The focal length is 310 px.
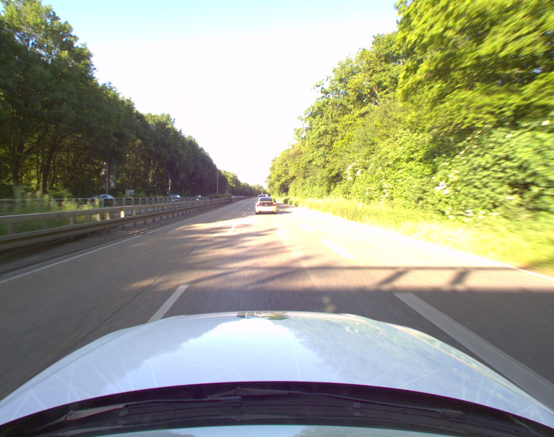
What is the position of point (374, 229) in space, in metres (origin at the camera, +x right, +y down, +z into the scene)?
(4.33, 0.43, 14.29)

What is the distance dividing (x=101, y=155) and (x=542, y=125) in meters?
45.5

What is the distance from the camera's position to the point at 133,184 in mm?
63925

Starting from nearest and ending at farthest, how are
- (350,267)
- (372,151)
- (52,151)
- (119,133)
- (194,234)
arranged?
1. (350,267)
2. (194,234)
3. (372,151)
4. (52,151)
5. (119,133)

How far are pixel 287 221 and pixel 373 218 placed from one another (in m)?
4.85

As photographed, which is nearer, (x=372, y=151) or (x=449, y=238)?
(x=449, y=238)

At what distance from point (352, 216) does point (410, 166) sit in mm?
4263

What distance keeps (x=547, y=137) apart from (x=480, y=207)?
10.0 ft

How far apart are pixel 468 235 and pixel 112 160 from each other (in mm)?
38141

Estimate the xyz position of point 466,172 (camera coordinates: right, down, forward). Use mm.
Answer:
(6668, -1639, 11313)

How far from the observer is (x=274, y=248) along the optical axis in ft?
29.8

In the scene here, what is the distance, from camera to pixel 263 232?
12.8 m

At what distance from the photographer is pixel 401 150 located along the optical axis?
1825 cm

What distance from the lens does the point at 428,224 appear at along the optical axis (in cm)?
1188

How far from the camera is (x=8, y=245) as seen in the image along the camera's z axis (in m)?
6.57

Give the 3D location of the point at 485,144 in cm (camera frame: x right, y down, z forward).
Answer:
(688, -247, 1054)

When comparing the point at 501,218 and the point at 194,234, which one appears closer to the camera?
the point at 501,218

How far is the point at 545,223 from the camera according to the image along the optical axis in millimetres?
7781

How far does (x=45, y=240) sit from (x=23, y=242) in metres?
0.82

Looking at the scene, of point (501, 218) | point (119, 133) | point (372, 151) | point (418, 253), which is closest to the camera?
point (418, 253)

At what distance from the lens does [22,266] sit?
6.71m

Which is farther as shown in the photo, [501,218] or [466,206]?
[466,206]

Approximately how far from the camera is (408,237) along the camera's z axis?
11617mm
